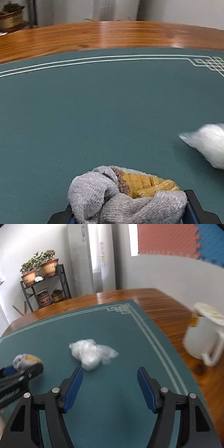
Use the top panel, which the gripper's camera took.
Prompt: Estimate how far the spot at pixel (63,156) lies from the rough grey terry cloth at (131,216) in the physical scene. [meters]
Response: About 0.109 meters.

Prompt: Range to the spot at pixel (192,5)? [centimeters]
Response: 79.9 centimeters from the camera.

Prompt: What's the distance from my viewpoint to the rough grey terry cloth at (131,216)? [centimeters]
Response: Depth: 8.4 centimeters.

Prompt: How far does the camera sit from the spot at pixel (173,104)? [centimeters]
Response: It's roughly 24.0 centimeters from the lens.

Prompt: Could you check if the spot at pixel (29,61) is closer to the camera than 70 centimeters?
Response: Yep.

